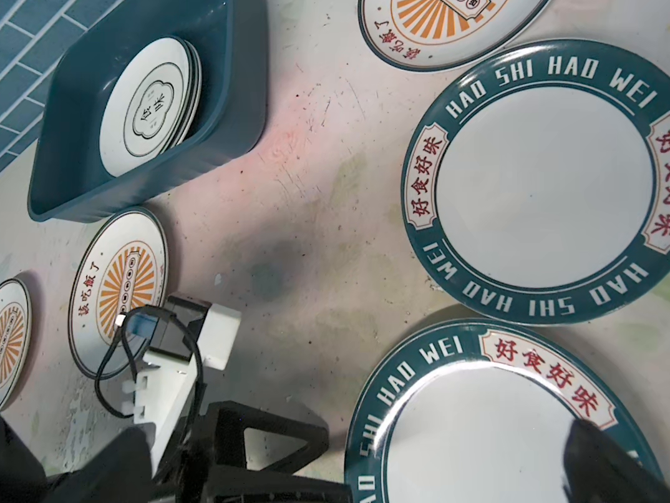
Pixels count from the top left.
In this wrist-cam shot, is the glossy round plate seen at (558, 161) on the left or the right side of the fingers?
right
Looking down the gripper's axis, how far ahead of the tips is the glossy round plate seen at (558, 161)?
20.4 cm
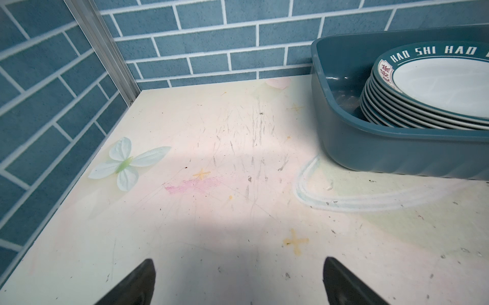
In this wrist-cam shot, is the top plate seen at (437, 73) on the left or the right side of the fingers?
right
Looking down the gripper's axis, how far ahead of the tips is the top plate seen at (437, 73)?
18.2 cm
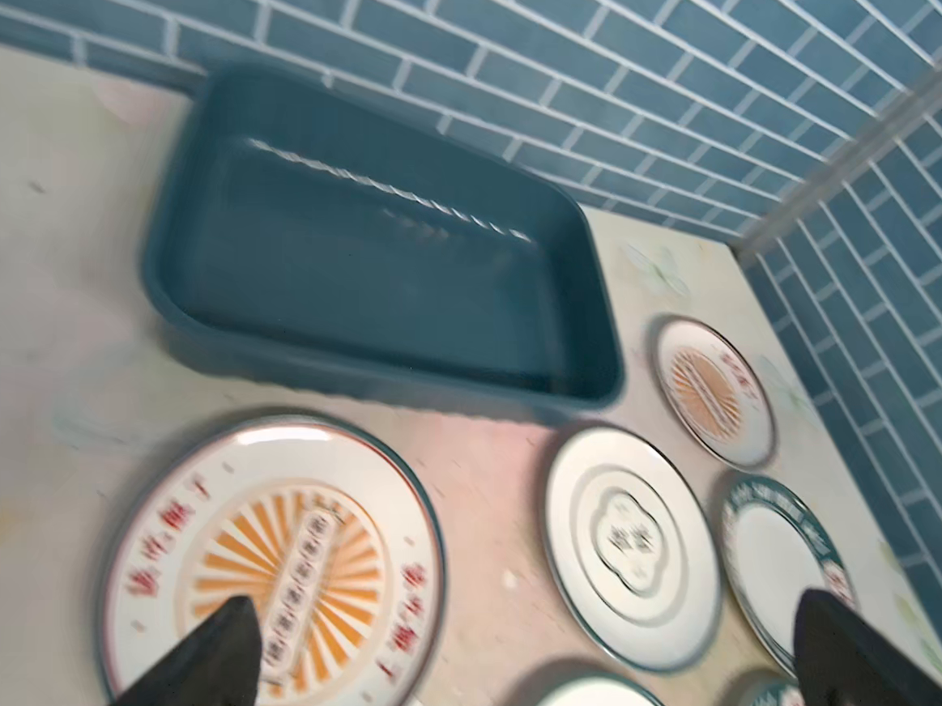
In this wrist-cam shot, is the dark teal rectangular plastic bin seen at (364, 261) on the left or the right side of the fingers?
left
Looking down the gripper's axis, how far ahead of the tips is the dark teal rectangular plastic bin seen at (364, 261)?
36.5 cm
